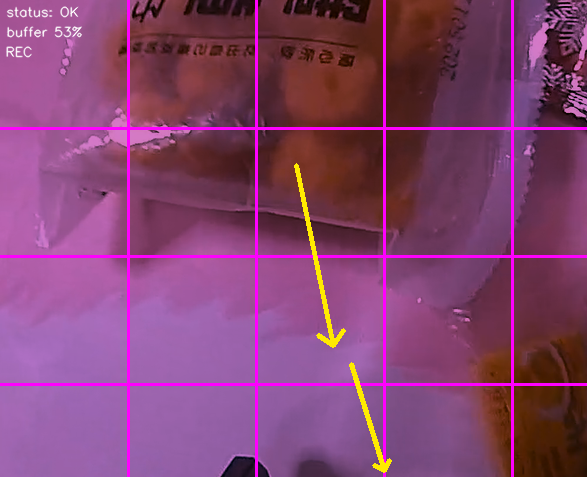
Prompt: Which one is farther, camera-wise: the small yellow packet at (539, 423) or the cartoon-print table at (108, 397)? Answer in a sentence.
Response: That's the cartoon-print table.

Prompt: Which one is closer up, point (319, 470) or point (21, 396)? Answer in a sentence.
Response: Point (319, 470) sits closer.

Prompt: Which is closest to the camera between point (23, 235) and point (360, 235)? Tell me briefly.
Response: Point (360, 235), it seems.

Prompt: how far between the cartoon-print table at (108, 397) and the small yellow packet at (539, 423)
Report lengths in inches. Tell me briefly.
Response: Close to 4.6 in.

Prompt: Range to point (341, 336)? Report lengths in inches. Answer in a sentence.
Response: It's 5.4 in away.

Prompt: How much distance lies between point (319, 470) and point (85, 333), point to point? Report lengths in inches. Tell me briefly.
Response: Approximately 3.1 in.

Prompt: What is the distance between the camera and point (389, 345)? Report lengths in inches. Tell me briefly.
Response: Roughly 5.3 in.

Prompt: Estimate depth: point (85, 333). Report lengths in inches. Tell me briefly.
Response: 6.0 in or so.

